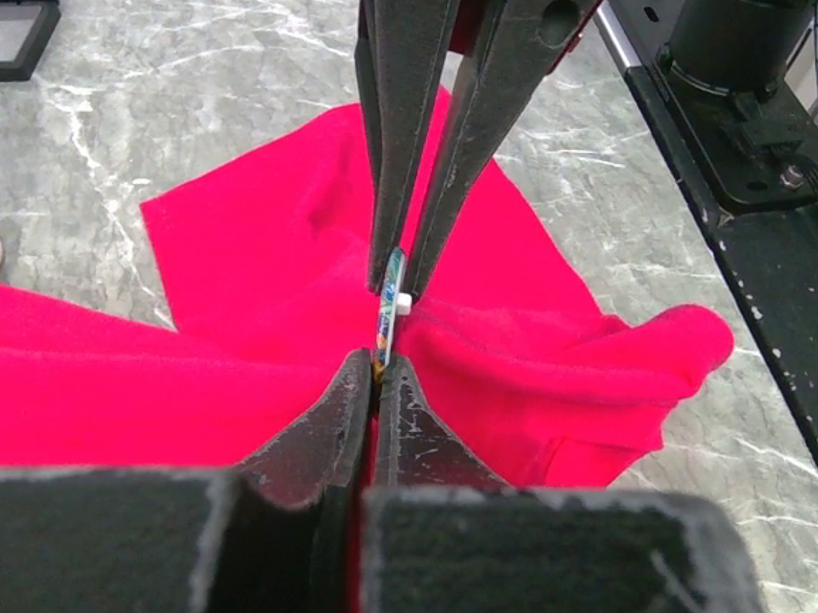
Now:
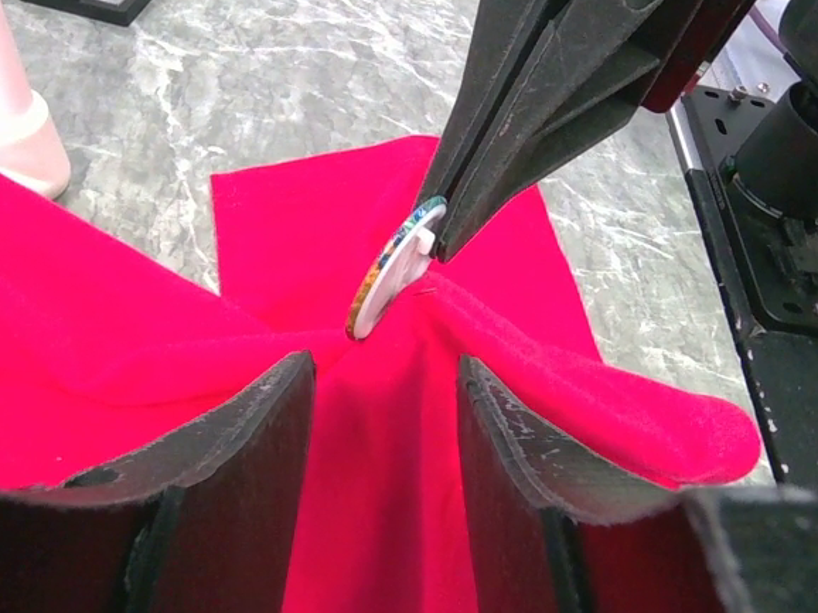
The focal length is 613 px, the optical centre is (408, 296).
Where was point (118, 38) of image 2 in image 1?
[22, 95]
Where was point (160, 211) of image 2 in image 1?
[100, 258]
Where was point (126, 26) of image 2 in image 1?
[27, 79]
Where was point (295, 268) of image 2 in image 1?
[241, 280]
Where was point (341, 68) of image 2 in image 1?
[250, 62]
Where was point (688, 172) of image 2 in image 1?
[626, 71]
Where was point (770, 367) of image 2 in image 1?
[745, 253]
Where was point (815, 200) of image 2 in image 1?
[760, 66]
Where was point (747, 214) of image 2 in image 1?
[694, 100]
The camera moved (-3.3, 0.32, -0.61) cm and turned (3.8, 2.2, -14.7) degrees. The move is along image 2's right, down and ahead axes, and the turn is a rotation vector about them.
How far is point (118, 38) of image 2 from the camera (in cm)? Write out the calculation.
Same point in image 1: (22, 95)
Lens distortion: small
Corrected for the turn = (22, 95) rotated by (-3.8, -2.2, 14.7) degrees = (58, 41)
Parallax in x = 58 - 118 = -60 px
Pixels from centre = 58 - 408 = -350 px
Depth = (focal length × move right - pixels from centre × move ahead) / parallax = (613 × (-3.3) - (-350) × (-0.61)) / (-60) = (-2022.9 - 213.5) / (-60) = -2236.4 / (-60) = 37.3 cm
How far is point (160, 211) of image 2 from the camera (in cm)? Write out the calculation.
Same point in image 1: (100, 258)
Lens distortion: small
Corrected for the turn = (100, 258) rotated by (-3.8, -2.2, 14.7) degrees = (87, 217)
Parallax in x = 87 - 160 = -73 px
Pixels from centre = 87 - 408 = -321 px
Depth = (focal length × move right - pixels from centre × move ahead) / parallax = (613 × (-3.3) - (-321) × (-0.61)) / (-73) = (-2022.9 - 195.81) / (-73) = -2218.71 / (-73) = 30.4 cm
